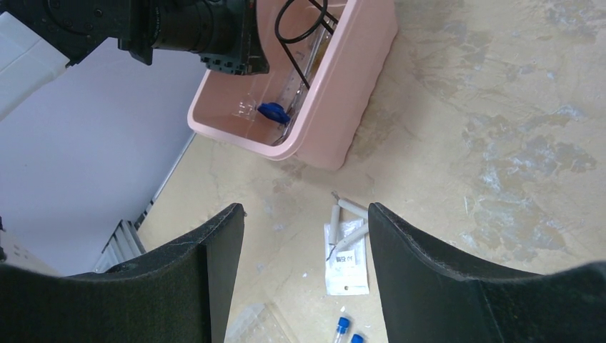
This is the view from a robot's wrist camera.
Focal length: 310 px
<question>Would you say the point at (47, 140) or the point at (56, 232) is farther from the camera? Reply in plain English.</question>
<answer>The point at (56, 232) is the farther one.</answer>
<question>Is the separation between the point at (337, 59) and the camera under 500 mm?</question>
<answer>Yep.</answer>
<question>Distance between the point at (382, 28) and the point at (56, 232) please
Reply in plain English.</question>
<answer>They're about 745 mm apart.</answer>
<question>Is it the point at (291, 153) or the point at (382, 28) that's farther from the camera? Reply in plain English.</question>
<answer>That's the point at (382, 28).</answer>
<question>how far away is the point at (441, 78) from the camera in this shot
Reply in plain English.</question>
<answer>That's 406 mm.</answer>
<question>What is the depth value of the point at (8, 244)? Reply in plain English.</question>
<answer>It's about 325 mm away.</answer>
